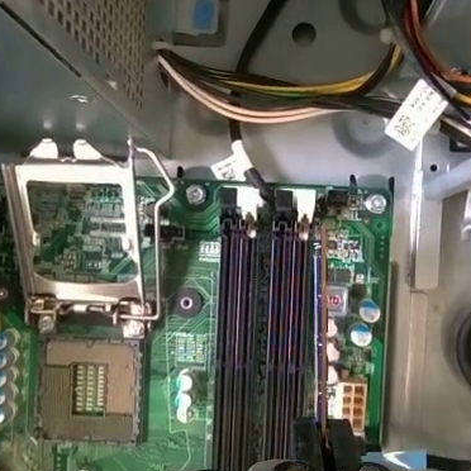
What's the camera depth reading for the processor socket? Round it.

About 8 inches.

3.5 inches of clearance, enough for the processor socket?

Yes

